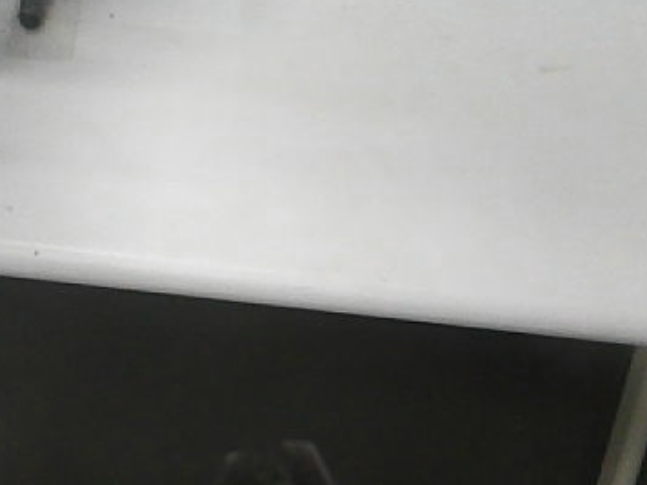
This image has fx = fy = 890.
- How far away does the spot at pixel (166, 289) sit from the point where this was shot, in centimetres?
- 37.5 centimetres
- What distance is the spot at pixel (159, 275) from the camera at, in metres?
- 0.370 metres
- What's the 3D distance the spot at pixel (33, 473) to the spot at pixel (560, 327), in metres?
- 0.811 metres
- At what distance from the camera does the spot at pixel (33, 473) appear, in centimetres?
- 102.4 centimetres
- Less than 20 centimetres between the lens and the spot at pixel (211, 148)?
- no
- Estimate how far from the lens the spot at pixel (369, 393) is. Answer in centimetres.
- 109.6 centimetres
